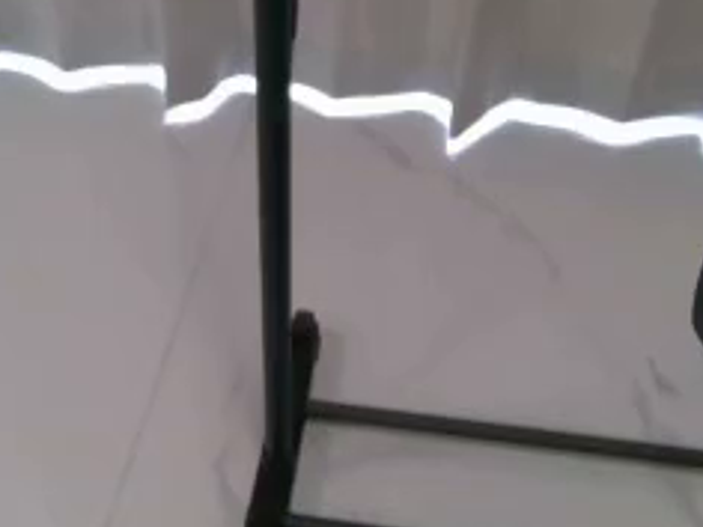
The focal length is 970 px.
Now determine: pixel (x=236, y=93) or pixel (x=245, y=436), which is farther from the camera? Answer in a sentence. Between pixel (x=236, y=93) and pixel (x=245, y=436), the greater distance from the camera belongs to pixel (x=236, y=93).
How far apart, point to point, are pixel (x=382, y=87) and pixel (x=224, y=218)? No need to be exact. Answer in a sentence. The real-world distance between pixel (x=382, y=87) and pixel (x=224, y=218) is approximately 0.3 m.
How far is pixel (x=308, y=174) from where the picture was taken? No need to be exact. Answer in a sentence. The depth at pixel (x=308, y=174) is 1.4 m.
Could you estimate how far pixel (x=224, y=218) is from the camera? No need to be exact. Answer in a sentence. In this image, the depth of pixel (x=224, y=218) is roughly 1.3 m.
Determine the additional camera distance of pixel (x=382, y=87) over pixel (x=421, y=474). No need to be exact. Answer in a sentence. The distance from the camera to pixel (x=382, y=87) minus the distance to pixel (x=421, y=474) comes out to 0.5 m.
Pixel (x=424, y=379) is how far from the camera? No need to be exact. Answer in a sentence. The camera is separated from pixel (x=424, y=379) by 1.1 m.
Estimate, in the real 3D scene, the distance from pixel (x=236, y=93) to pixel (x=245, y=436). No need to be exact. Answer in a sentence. From pixel (x=236, y=93) to pixel (x=245, y=436) it is 0.6 m.
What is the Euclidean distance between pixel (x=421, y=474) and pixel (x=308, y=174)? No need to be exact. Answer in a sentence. The Euclidean distance from pixel (x=421, y=474) to pixel (x=308, y=174) measures 0.5 m.
